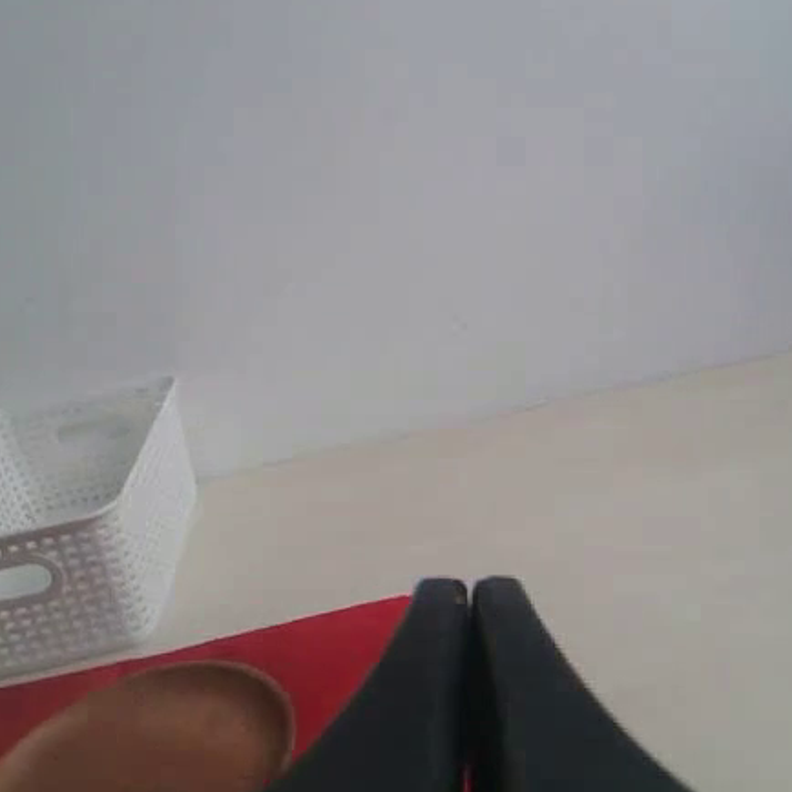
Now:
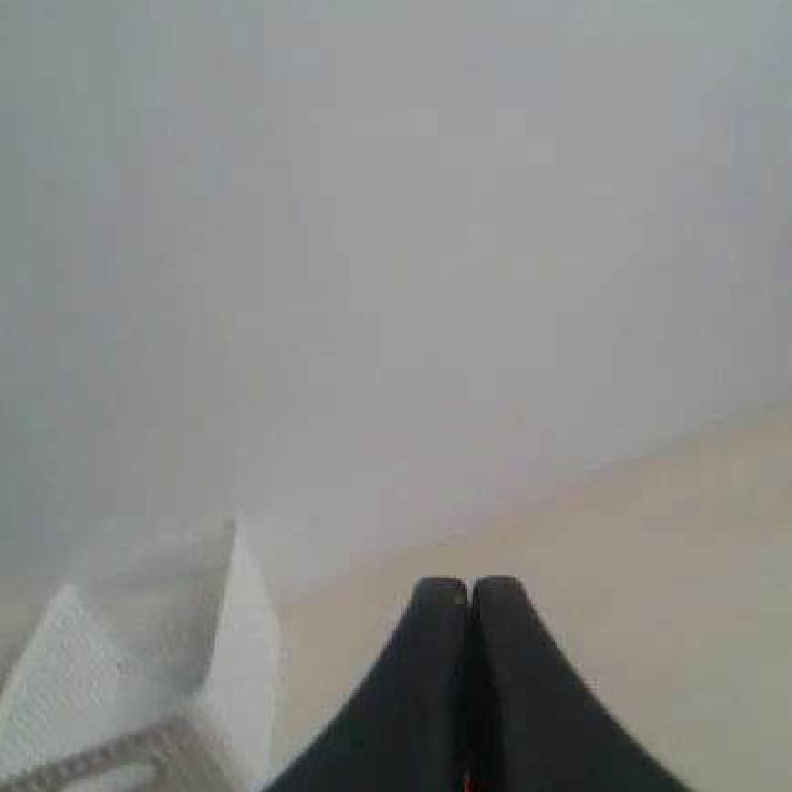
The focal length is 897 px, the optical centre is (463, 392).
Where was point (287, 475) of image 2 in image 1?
[230, 345]
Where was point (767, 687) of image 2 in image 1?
[661, 581]
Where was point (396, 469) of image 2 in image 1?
[340, 361]
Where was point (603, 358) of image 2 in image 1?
[559, 287]
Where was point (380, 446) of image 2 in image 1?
[328, 333]
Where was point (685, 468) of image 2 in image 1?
[619, 407]
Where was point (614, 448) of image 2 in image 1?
[554, 379]
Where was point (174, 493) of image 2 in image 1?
[113, 342]
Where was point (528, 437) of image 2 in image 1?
[474, 352]
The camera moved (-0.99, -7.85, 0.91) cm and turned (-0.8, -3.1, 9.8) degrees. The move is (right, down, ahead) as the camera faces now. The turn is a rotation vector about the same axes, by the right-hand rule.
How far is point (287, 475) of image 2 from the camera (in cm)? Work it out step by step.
Match in image 1: (230, 345)
Lens distortion: small
Without the rotation = (230, 345) rotated by (0.8, 3.1, -9.8) degrees = (275, 369)
Shift in y = 369 − 475 = -106 px
Pixels from centre = 369 − 392 = -23 px
Depth = (focal length × move down − pixels from centre × move ahead) ÷ shift = (897 × (-7.85) − (-23) × 0.91) ÷ (-106) = (-7041.45 − (-20.93)) ÷ (-106) = -7020.52 ÷ (-106) = 66.2 cm
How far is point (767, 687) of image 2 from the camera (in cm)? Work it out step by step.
Match in image 1: (661, 581)
Lens distortion: small
Without the rotation = (661, 581) rotated by (0.8, 3.1, -9.8) degrees = (741, 530)
Shift in y = 530 − 687 = -157 px
Pixels from centre = 530 − 392 = 138 px
Depth = (focal length × move down − pixels from centre × move ahead) ÷ shift = (897 × (-7.85) − 138 × 0.91) ÷ (-157) = (-7041.45 − 125.58) ÷ (-157) = -7167.03 ÷ (-157) = 45.6 cm
